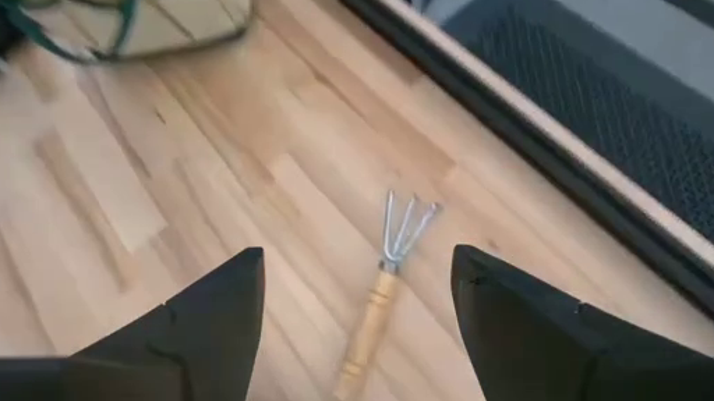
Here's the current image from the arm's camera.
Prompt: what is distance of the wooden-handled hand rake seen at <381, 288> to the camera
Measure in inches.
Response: 12.5 inches

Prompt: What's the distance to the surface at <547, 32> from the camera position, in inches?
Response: 22.8 inches

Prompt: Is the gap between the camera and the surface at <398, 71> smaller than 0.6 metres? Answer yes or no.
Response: yes

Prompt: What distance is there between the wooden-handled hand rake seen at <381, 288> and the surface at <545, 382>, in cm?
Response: 24.6 centimetres

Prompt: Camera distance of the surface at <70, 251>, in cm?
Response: 38.0 centimetres

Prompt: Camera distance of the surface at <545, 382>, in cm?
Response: 7.4 centimetres

